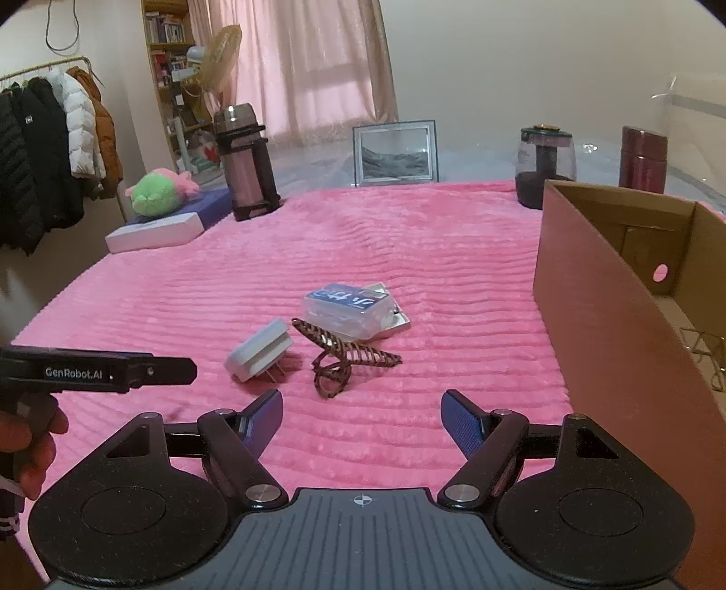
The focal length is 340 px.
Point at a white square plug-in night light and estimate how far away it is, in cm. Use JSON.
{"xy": [260, 348], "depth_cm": 28.7}
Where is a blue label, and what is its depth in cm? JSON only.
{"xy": [347, 307], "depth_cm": 32.1}
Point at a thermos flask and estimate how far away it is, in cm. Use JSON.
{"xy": [245, 161], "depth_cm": 70.3}
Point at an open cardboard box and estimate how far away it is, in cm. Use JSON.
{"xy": [626, 318], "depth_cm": 14.0}
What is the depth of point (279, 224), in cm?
66.8
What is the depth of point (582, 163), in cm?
82.4
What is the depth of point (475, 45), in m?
0.95
